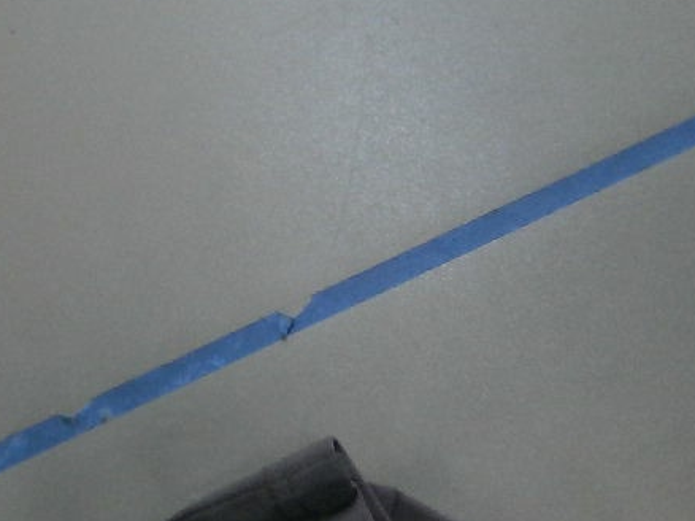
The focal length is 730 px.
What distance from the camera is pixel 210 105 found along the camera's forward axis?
0.29 meters

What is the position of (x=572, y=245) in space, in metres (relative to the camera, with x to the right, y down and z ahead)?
(0.072, -0.005, 0.241)

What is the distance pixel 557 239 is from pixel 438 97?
0.07 m

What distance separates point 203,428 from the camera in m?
0.23

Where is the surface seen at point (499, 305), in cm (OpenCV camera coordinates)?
(4.8, 1.4, 23.4)

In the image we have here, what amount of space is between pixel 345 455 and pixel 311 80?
0.493ft

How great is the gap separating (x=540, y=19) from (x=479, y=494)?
181mm

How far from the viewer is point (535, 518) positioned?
202 millimetres

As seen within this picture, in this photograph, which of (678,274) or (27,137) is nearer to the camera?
(678,274)

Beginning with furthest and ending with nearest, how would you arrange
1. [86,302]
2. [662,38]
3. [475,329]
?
[662,38] > [86,302] > [475,329]

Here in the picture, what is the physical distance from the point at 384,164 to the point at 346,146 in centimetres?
1.7

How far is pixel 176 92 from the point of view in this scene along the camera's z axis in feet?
0.97

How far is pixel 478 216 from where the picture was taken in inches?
9.84

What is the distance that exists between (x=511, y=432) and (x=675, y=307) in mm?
64

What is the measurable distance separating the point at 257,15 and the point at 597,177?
0.503 feet

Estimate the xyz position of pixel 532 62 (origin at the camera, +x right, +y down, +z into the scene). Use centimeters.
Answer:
(6.8, -7.3, 27.9)

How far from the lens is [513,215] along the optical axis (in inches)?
9.79

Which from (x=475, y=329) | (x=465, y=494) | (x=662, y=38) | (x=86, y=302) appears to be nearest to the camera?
(x=465, y=494)

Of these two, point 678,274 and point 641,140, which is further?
point 641,140

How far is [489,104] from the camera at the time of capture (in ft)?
0.90

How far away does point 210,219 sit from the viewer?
0.865 feet

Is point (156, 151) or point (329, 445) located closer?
point (329, 445)

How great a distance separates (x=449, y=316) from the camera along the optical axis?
23.4 centimetres
